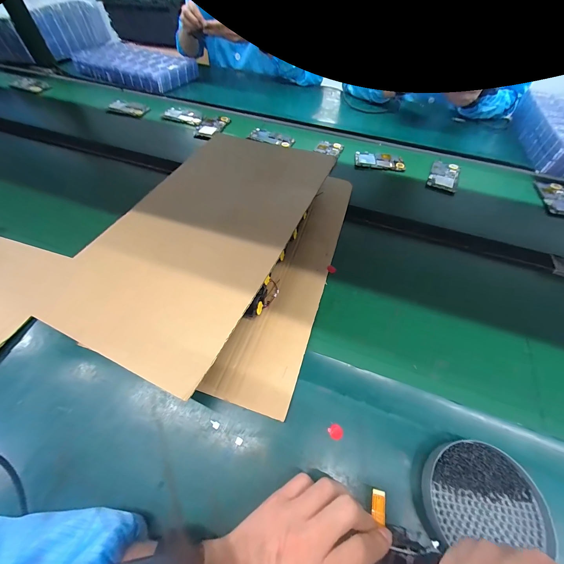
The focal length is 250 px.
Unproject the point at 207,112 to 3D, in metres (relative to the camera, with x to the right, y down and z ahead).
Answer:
(-0.217, -0.491, 0.739)

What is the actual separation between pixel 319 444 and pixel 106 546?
210 mm

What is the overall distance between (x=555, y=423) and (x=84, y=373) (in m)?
0.612

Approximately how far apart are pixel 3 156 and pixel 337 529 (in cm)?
75.7

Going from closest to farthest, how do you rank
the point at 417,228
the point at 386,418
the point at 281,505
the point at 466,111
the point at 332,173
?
the point at 281,505, the point at 386,418, the point at 417,228, the point at 332,173, the point at 466,111

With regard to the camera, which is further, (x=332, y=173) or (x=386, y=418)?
(x=332, y=173)

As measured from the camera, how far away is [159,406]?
319mm

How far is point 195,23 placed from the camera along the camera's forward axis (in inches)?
28.90

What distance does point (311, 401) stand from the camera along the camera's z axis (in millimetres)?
324

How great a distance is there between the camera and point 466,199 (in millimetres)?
587

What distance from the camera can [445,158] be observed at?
25.66 inches

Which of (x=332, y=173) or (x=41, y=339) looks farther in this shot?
(x=332, y=173)

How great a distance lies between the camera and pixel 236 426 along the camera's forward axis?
1.008ft

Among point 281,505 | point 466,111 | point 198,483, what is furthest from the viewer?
point 466,111

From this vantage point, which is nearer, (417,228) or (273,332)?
(273,332)

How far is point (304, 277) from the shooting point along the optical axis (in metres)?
0.436

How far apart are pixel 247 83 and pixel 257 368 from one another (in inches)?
39.53

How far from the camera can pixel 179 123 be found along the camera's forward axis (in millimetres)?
689

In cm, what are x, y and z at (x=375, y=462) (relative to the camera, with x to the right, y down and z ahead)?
(10.7, 20.7, 29.2)

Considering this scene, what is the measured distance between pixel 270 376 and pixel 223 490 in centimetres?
12.7

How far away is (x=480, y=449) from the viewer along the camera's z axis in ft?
0.934

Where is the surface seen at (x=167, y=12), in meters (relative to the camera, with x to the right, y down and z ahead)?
(-0.606, -1.425, 1.347)

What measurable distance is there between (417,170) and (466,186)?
0.113 m
